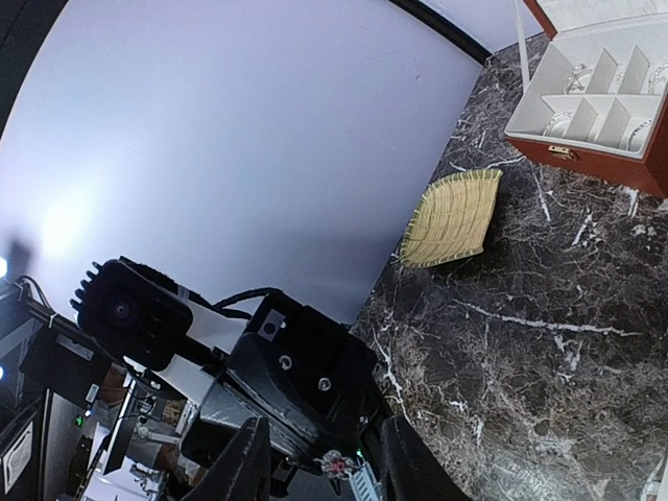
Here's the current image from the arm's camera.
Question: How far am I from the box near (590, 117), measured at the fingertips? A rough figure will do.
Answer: 444mm

